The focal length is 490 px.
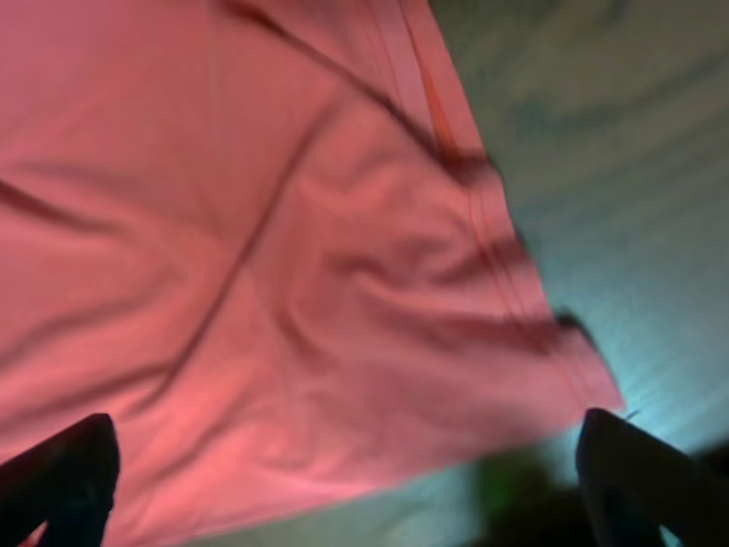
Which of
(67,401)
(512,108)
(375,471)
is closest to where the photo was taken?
(512,108)

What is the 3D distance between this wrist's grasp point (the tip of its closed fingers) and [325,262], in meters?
0.178

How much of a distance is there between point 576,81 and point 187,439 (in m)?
0.304

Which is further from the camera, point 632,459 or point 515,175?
point 515,175

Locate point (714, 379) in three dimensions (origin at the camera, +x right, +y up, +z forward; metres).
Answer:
(0.170, -0.051, 0.244)

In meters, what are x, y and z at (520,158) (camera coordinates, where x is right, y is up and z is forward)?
(0.073, 0.054, 0.235)

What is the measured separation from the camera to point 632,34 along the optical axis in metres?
0.212

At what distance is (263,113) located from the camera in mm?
252

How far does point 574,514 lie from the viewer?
0.280 m

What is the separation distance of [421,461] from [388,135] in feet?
0.604

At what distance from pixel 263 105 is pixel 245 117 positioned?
0.012 metres

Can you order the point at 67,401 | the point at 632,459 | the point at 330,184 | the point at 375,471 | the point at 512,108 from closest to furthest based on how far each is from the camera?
the point at 632,459 → the point at 512,108 → the point at 330,184 → the point at 375,471 → the point at 67,401

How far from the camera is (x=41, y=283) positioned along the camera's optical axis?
30.7 centimetres

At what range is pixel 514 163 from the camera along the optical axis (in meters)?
0.236

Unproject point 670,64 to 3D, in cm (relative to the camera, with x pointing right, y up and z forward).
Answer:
(13.0, 8.9, 21.3)

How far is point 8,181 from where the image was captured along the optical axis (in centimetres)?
28.8

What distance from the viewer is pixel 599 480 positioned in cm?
9.2

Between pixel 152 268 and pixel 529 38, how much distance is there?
23.4 centimetres

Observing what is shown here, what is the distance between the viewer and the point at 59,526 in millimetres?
81

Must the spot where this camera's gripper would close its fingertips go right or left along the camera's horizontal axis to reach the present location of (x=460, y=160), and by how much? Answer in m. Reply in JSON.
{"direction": "right", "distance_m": 0.051}

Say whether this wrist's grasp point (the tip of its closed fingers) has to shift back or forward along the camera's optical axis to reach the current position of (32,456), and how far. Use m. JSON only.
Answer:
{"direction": "back", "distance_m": 0.022}

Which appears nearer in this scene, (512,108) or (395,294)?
(512,108)

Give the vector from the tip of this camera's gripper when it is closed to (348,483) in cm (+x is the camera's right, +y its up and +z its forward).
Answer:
(-0.6, -9.5, 20.8)

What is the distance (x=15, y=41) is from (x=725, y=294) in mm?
390

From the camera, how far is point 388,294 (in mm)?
265

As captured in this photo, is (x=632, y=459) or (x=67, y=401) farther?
(x=67, y=401)
